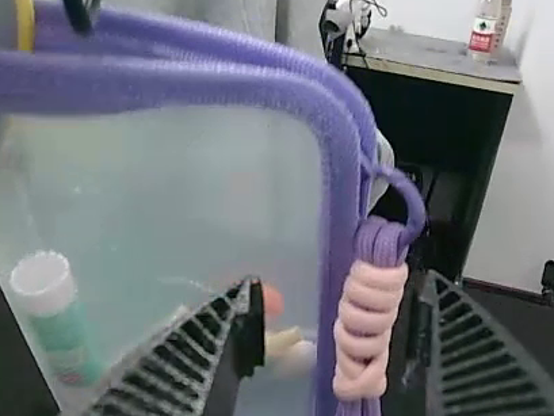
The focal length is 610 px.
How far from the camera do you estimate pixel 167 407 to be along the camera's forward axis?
3.81 inches

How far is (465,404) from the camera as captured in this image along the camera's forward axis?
91mm

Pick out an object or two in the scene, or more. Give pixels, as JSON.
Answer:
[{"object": "purple zip band", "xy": [155, 71]}, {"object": "pouch", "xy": [183, 208]}, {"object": "pull cord", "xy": [365, 316]}, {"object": "glue stick", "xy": [52, 301]}]

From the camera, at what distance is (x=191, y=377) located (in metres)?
0.10

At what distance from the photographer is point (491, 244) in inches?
68.10

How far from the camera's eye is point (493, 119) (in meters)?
1.55

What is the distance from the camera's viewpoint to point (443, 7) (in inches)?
65.86

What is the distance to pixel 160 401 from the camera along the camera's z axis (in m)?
0.10
